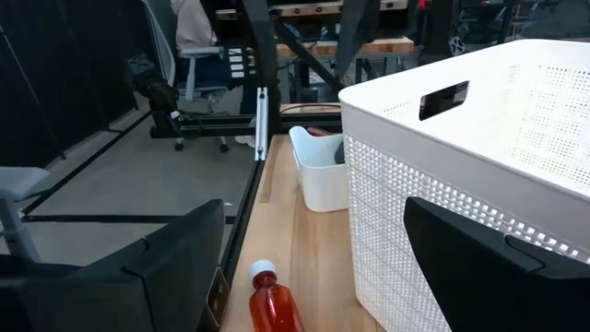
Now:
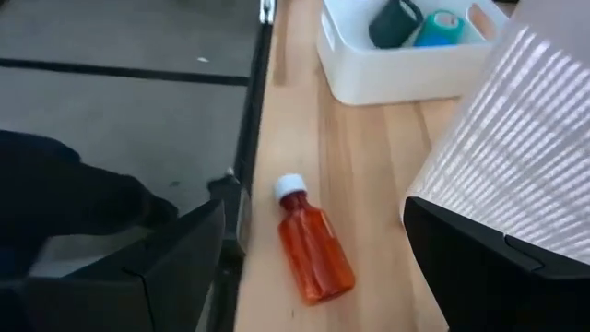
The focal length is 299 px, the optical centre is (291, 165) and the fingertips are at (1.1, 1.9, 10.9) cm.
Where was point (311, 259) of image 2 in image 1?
[273, 326]
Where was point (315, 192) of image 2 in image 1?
[286, 278]
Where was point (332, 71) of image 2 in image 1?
[302, 187]
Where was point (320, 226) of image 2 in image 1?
[283, 300]
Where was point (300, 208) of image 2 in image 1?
[269, 286]
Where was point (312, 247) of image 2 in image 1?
[276, 316]
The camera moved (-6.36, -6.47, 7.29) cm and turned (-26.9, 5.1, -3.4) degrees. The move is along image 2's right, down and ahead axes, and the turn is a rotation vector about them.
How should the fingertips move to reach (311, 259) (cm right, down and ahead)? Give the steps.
Match in image 1: (273, 326)
Lens distortion: small
Without the rotation = (273, 326) rotated by (26.9, -5.1, 3.4) degrees = (245, 171)
Parallax in y = 171 - 259 = -88 px
Pixels from centre = 171 - 165 = 6 px
Depth = (focal length * move down - pixels from centre * move ahead) / parallax = (299 * (-6.47) - 6 * 7.29) / (-88) = (-1934.53 - 43.74) / (-88) = -1978.27 / (-88) = 22.5 cm
Right of the camera = (x - centre x) * depth / focal length = (311 - 291) * 22.5 / 299 = 1.5 cm
Down from the camera = (y - centre y) * depth / focal length = (259 - 165) * 22.5 / 299 = 7.1 cm
Offset = (right, down, depth) - fingertips = (1.5, 7.1, 22.5) - (1.1, 1.9, 10.9) = (0.4, 5.2, 11.6) cm
Between the fingers? no
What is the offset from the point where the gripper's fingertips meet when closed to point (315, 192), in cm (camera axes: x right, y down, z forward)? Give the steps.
Match in image 1: (286, 278)
Lens distortion: small
Without the rotation = (286, 278) rotated by (26.9, -5.1, 3.4) degrees = (258, 131)
Parallax in y = 131 - 192 = -61 px
Pixels from centre = 131 - 165 = -34 px
Depth = (focal length * move down - pixels from centre * move ahead) / parallax = (299 * (-6.47) - (-34) * 7.29) / (-61) = (-1934.53 - (-247.86)) / (-61) = -1686.67 / (-61) = 27.7 cm
Right of the camera = (x - centre x) * depth / focal length = (315 - 291) * 27.7 / 299 = 2.2 cm
Down from the camera = (y - centre y) * depth / focal length = (192 - 165) * 27.7 / 299 = 2.5 cm
Offset = (right, down, depth) - fingertips = (2.2, 2.5, 27.7) - (1.1, 1.9, 10.9) = (1.1, 0.6, 16.8) cm
Between the fingers? no
